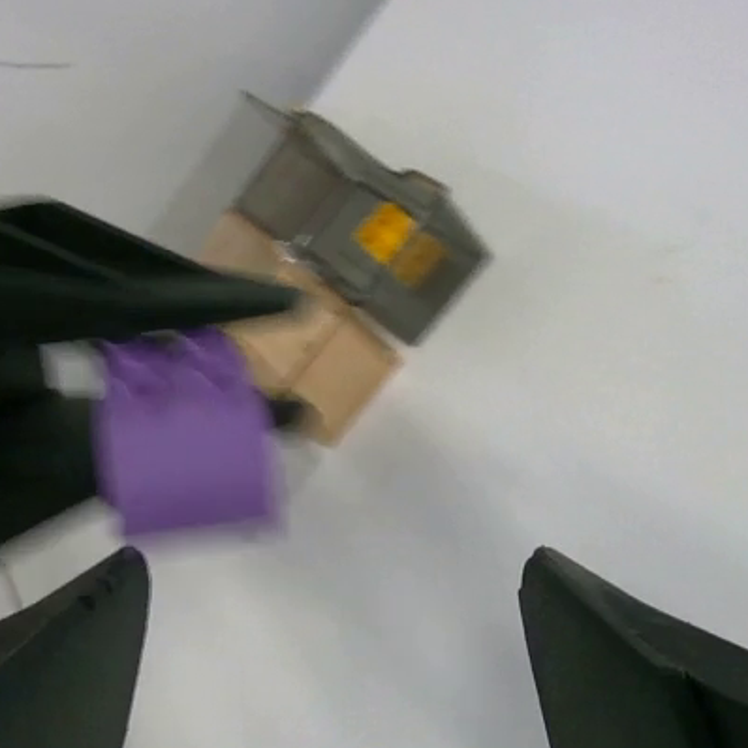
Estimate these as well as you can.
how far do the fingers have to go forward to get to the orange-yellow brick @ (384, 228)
33.2cm

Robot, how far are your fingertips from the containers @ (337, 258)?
39.8cm

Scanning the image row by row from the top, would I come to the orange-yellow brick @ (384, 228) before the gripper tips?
yes

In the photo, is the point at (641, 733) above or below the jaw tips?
below

